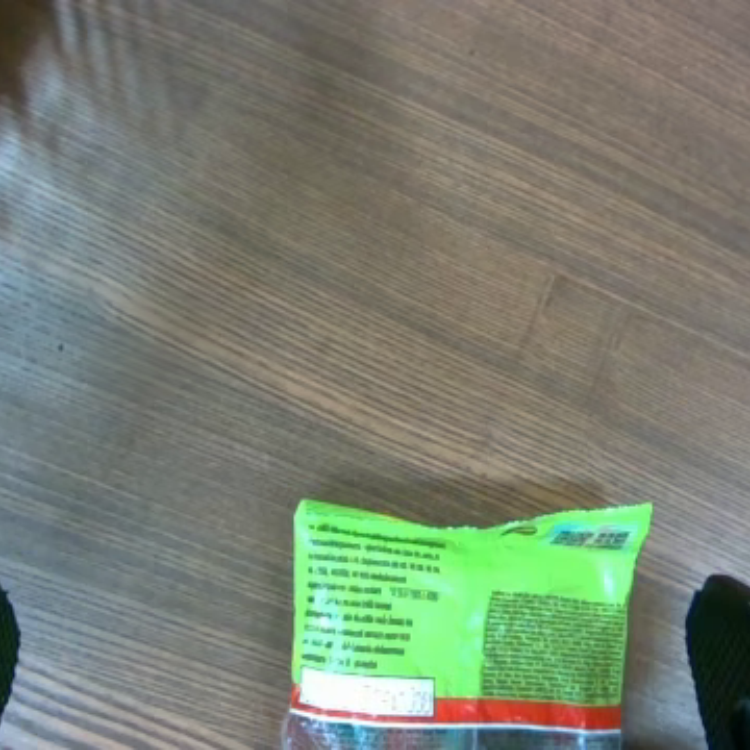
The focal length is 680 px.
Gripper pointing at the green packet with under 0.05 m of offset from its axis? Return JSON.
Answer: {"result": false}
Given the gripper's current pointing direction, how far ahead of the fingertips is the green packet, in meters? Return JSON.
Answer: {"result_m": 0.106}
